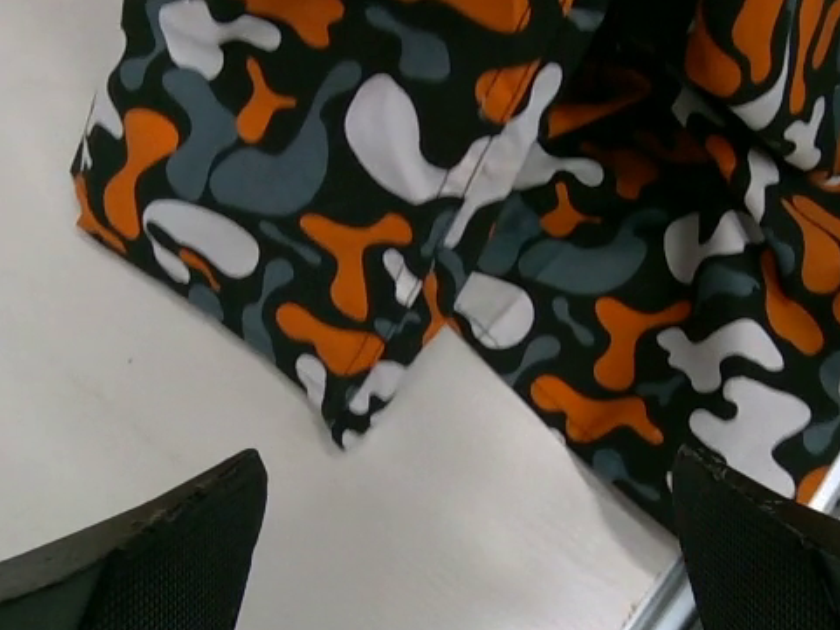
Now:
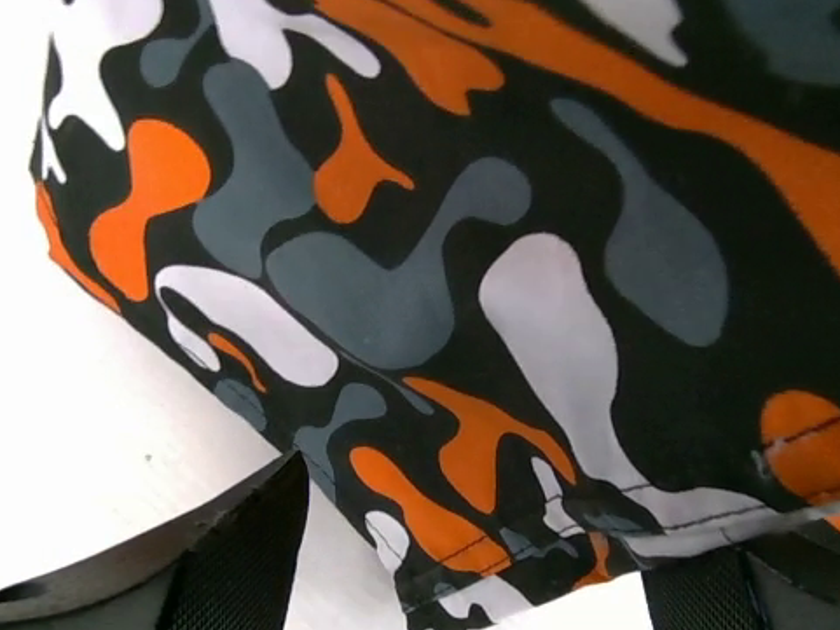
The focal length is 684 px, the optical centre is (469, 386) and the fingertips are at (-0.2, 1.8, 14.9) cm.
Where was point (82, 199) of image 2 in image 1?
[101, 176]
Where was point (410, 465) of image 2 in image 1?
[315, 306]
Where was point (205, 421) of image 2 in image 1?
[179, 324]
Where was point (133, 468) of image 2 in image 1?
[120, 365]
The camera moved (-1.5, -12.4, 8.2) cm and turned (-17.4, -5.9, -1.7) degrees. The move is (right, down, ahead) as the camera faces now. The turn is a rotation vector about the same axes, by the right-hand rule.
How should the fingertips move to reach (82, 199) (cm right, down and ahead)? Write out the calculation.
Match in image 1: (101, 176)
Lens distortion: small
Without the rotation = (101, 176) rotated by (17.4, 5.9, 1.7) degrees = (149, -76)
Parallax in y = -76 - 199 = -275 px
Pixels from centre = -76 - 386 = -462 px
Depth = (focal length × move down - pixels from centre × move ahead) / parallax = (684 × (-12.4) - (-462) × 8.2) / (-275) = (-8481.6 - (-3788.4)) / (-275) = -4693.2 / (-275) = 17.1 cm
Right of the camera = (x - centre x) × depth / focal length = (82 - 469) × 17.1 / 684 = -9.7 cm
Down from the camera = (y - centre y) × depth / focal length = (199 - 386) × 17.1 / 684 = -4.7 cm
Offset = (right, down, depth) - fingertips = (-9.7, -4.7, 17.1) - (-0.2, 1.8, 14.9) = (-9.5, -6.5, 2.2) cm
Between the fingers? no
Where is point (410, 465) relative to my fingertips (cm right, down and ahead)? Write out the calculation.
Match in image 1: (315, 306)
Lens distortion: small
Without the rotation = (315, 306) rotated by (17.4, 5.9, 1.7) degrees = (384, 80)
Parallax in y = 80 - 465 = -385 px
Pixels from centre = 80 - 386 = -306 px
Depth = (focal length × move down - pixels from centre × move ahead) / parallax = (684 × (-12.4) - (-306) × 8.2) / (-385) = (-8481.6 - (-2509.2)) / (-385) = -5972.4 / (-385) = 15.5 cm
Right of the camera = (x - centre x) × depth / focal length = (410 - 469) × 15.5 / 684 = -1.3 cm
Down from the camera = (y - centre y) × depth / focal length = (465 - 386) × 15.5 / 684 = 1.8 cm
Offset = (right, down, depth) - fingertips = (-1.3, 1.8, 15.5) - (-0.2, 1.8, 14.9) = (-1.1, 0.0, 0.6) cm
Between the fingers? yes
